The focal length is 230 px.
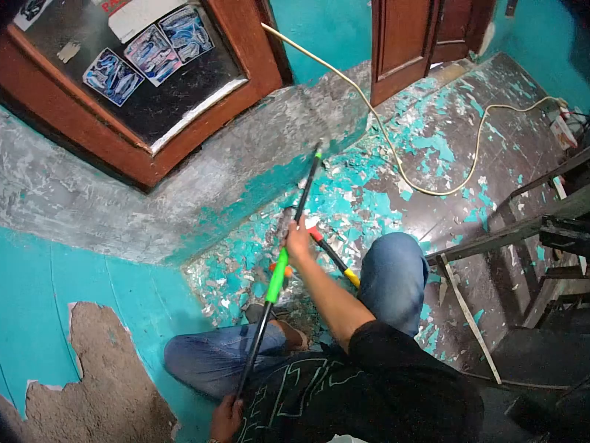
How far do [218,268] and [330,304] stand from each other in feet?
2.020

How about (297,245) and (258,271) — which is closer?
(297,245)

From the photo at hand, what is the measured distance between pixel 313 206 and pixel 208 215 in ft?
1.345

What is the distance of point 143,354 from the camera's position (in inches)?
16.43

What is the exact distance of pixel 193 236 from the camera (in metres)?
0.784

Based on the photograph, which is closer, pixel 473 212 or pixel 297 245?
pixel 297 245

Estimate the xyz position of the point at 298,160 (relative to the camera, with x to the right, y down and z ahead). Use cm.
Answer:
(1.2, -22.6, 81.9)

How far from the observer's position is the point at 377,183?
0.887m

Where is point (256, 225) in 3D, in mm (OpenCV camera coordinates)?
(-161, 17, 931)

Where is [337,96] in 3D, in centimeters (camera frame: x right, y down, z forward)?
(13.4, -39.1, 62.7)

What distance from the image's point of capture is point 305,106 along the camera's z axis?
59.6 centimetres

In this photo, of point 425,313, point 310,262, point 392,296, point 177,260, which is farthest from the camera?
point 177,260

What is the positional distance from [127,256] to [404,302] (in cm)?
79.2

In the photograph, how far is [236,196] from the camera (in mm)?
768

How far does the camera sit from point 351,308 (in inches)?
16.14

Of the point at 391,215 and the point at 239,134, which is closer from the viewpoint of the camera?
the point at 239,134

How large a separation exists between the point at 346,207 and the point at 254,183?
36.9 centimetres

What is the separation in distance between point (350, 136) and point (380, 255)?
67.1 cm

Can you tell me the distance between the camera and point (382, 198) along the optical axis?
868 mm

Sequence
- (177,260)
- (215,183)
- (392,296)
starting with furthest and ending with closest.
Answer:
1. (177,260)
2. (215,183)
3. (392,296)

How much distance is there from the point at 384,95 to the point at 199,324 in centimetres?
132.2

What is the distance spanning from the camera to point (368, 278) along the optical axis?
0.396 m

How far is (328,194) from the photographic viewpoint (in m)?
0.907
